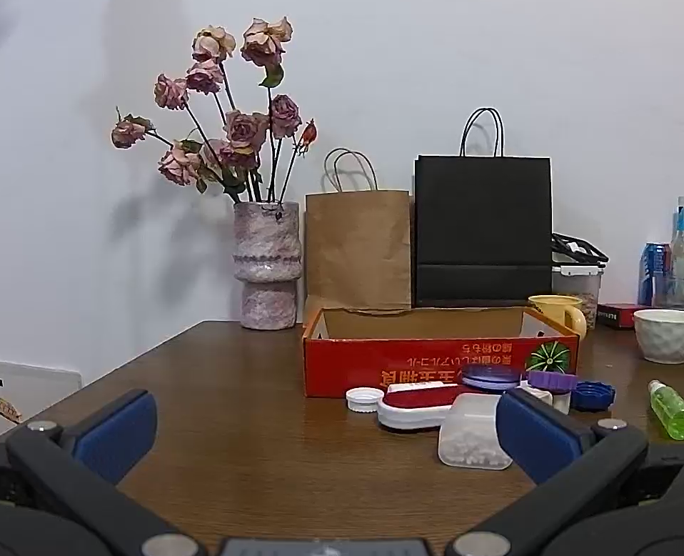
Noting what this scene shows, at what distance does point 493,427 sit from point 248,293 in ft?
2.155

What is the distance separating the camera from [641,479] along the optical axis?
0.084 metres

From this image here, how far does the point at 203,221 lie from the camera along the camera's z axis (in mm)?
1096

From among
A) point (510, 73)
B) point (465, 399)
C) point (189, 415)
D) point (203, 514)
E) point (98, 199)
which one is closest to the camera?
point (203, 514)

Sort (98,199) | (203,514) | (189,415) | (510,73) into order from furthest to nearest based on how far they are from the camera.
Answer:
1. (98,199)
2. (510,73)
3. (189,415)
4. (203,514)

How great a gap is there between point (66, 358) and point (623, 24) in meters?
1.508

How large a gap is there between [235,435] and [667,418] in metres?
0.421

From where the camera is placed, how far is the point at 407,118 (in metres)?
1.032

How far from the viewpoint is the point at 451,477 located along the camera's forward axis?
1.324 ft

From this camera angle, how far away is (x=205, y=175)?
935 mm

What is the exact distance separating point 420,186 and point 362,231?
0.469 feet

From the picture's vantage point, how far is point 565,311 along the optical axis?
79.8 centimetres

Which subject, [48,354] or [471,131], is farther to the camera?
[48,354]

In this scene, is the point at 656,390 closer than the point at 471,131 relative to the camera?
Yes

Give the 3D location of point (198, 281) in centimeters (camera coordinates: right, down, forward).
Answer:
(-30.6, 0.9, 111.1)

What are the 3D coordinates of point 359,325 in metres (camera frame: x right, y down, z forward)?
(0.027, 0.073, 0.821)

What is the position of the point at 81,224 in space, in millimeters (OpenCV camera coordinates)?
(-599, -121, 1123)

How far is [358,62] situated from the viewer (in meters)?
1.028

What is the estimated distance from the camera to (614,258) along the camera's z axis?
1.022 meters

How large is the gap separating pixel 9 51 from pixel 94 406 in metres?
1.086

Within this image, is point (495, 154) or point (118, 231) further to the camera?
point (118, 231)

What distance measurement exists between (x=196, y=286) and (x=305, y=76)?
1.628 feet

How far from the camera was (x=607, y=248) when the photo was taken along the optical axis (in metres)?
1.021
